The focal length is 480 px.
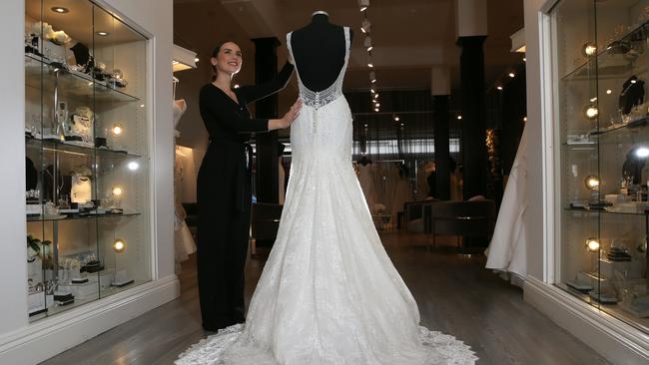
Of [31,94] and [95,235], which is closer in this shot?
[31,94]

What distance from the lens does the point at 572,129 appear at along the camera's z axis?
10.3 feet

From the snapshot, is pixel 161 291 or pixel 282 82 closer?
pixel 282 82

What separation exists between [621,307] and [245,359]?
1.90 metres

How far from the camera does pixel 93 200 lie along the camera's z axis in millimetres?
3275

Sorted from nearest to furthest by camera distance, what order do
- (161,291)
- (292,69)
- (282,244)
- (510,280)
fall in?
(282,244) < (292,69) < (161,291) < (510,280)

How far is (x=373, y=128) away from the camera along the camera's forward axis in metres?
14.3

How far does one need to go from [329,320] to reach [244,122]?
1.27 metres

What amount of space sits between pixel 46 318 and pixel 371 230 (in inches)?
69.2

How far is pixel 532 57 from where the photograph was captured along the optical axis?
3.61 meters

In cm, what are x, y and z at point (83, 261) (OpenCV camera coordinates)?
(-159, 52, 318)

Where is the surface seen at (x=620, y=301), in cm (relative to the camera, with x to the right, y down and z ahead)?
(154, 62, 251)

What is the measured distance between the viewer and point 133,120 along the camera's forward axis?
3.71m

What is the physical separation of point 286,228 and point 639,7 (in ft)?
6.97

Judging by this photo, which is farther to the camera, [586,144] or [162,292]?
[162,292]

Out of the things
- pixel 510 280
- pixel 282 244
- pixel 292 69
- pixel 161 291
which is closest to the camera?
pixel 282 244

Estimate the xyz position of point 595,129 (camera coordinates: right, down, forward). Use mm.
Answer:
(1626, -320, 2891)

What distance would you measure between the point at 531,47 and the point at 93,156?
3271 millimetres

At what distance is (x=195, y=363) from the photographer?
2242mm

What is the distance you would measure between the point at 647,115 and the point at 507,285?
2416 millimetres

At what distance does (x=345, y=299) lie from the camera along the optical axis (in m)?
2.16

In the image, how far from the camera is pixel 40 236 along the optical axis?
8.71 feet

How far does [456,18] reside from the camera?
766 cm
